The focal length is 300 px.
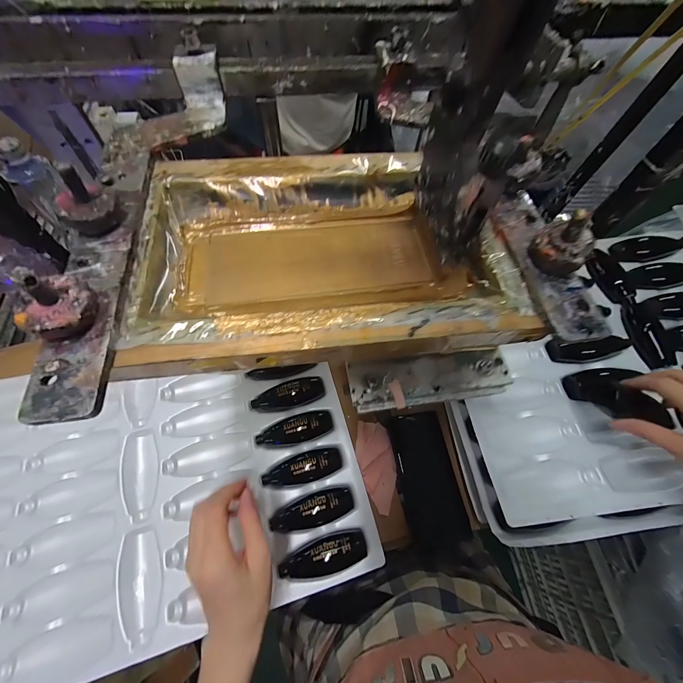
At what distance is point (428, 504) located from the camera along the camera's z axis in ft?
1.774

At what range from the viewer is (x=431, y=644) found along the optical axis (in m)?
0.242

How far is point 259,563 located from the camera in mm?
259

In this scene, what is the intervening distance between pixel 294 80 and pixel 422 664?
0.462 metres

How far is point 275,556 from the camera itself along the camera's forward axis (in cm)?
35.8

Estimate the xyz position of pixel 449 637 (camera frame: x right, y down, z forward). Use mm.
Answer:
(89, 242, 248)

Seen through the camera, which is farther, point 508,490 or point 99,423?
point 99,423

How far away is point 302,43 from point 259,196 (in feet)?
0.516

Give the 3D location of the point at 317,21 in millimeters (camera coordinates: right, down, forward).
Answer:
(-20, -265, 251)

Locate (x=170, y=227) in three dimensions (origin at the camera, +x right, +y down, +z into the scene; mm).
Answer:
(-119, -79, 211)

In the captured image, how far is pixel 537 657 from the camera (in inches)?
8.23

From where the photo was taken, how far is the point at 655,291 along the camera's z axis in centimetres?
44.0

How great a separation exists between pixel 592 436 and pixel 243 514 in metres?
0.393

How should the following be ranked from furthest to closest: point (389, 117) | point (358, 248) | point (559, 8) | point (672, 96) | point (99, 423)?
point (672, 96), point (99, 423), point (559, 8), point (389, 117), point (358, 248)

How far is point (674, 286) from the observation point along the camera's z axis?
1.503 feet

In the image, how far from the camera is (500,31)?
0.121m

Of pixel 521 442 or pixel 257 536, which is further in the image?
pixel 521 442

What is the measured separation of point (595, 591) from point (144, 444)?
3.622 feet

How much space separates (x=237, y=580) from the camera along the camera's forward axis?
242 millimetres

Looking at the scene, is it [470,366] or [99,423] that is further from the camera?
[99,423]

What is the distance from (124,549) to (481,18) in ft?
1.763

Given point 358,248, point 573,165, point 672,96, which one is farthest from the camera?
point 672,96

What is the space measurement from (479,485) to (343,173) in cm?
36.9
